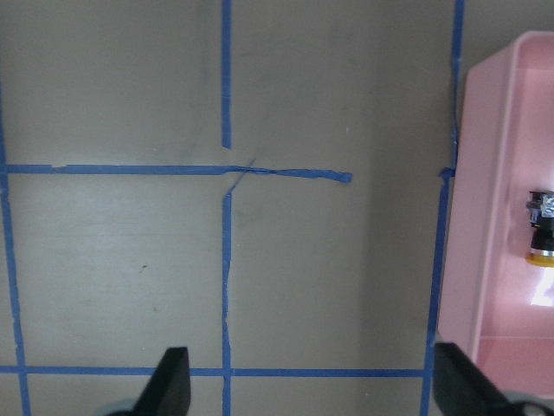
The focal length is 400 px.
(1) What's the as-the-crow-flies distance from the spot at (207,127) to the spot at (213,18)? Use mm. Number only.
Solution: 109
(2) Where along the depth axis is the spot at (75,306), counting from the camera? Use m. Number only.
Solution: 0.460
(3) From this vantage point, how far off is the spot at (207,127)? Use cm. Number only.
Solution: 42.5
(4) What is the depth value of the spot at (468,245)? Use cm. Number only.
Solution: 39.3
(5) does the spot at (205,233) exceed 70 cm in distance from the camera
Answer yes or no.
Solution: no
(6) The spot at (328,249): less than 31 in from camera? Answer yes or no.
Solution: yes
